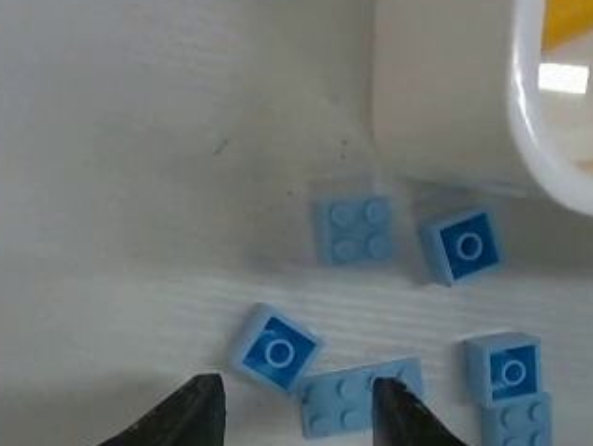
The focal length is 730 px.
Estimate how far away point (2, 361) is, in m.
0.161
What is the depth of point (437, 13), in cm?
11.4
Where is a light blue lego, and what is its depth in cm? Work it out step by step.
Pixel: (276, 348)
Endpoints: (242, 331), (305, 370)
Size in the image = √((305 − 242)² + (370 − 331)²) = 74 px
True size ≈ 1.8 cm
Depth = focal length × true size ÷ size in the image = 730 × 1.8 ÷ 74 = 17.8 cm
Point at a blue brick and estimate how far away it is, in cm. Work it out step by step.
Pixel: (463, 247)
Endpoints: (426, 256), (496, 236)
Size in the image = √((496 − 426)² + (256 − 236)²) = 73 px
True size ≈ 1.8 cm
Depth = focal length × true size ÷ size in the image = 730 × 1.8 ÷ 73 = 18.0 cm
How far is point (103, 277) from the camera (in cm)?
16.3
